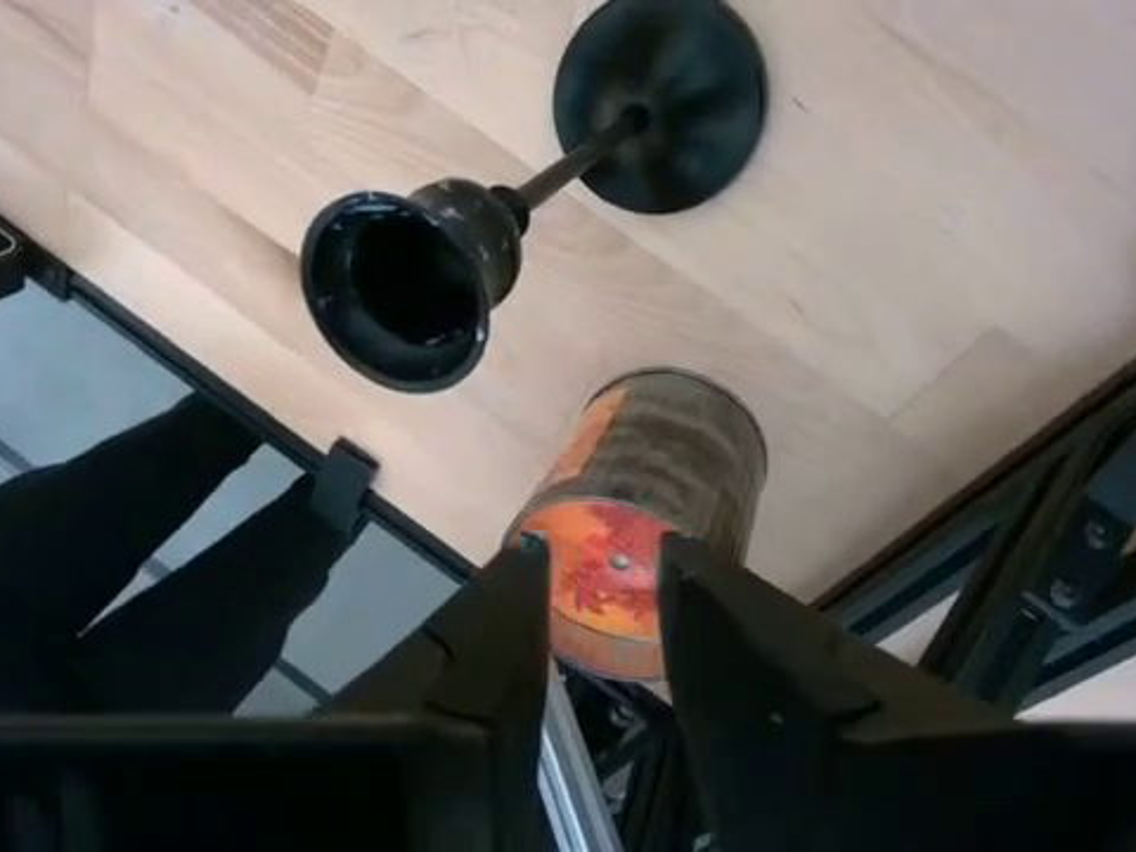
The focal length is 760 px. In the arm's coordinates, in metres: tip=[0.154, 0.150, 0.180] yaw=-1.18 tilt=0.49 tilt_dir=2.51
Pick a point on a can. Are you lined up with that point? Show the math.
Can: pixel (659, 472)
Where the gripper would land: (796, 189)
Gap right in the image ~ -0.017 m
Gap up in the image ~ -0.071 m
Image right, in the arm's axes = (cos(yaw), sin(yaw)) = (cos(-1.18), sin(-1.18)) = (0.381, -0.925)
Image up, in the arm's axes = (-sin(yaw), cos(yaw)) = (0.925, 0.381)
Move = gap right * image right + gap up * image up = -0.017 * (0.381, -0.925) + (-0.071) * (0.925, 0.381) = (-0.072, -0.011) m
Goal = tip + move = (0.154, 0.150) + (-0.072, -0.011) = (0.082, 0.139) m
Distance to move = sqrt((-0.072)**2 + (-0.011)**2) = 0.073 m
Lined up (within 0.02 m)? 0.073 >= 0.02, so no
